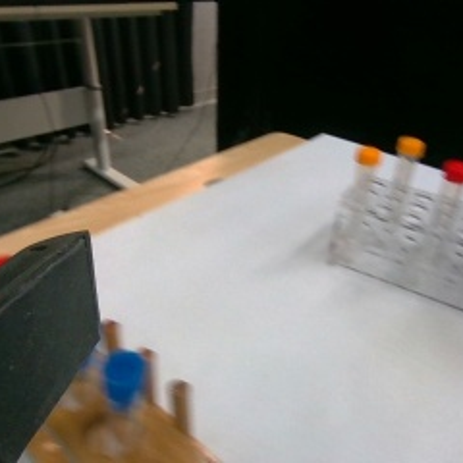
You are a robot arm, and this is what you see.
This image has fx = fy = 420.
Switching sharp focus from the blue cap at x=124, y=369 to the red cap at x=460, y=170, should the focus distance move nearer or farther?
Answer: Farther
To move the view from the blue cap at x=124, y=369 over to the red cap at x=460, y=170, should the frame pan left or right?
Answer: Right
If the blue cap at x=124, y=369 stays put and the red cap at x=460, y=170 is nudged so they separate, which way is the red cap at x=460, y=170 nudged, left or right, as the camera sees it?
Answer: Right
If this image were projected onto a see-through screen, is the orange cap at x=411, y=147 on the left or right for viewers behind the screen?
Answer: Left
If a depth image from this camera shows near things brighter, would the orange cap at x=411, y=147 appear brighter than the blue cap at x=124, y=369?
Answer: No
